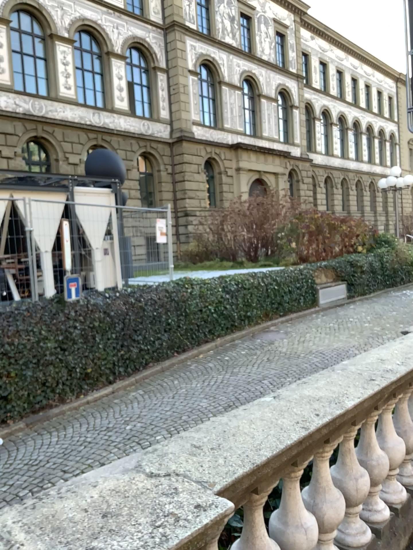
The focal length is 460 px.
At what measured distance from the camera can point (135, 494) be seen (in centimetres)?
114

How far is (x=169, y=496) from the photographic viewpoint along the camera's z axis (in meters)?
1.13

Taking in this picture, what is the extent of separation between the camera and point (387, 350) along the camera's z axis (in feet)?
8.43

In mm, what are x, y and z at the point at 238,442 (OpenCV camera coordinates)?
(102, 537, 1421)

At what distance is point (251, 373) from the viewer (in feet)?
7.14

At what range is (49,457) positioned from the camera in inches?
54.7

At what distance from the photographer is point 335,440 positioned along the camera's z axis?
75.2 inches

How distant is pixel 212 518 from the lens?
3.55 feet

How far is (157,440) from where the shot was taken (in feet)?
4.77

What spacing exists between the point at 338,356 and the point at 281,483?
2.89 ft

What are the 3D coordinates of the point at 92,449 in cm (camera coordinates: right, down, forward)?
(-35, 56, 143)

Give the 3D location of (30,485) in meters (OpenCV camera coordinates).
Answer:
(-0.46, 0.57, 1.21)

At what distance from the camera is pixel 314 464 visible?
195 centimetres

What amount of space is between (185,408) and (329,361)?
3.19 feet
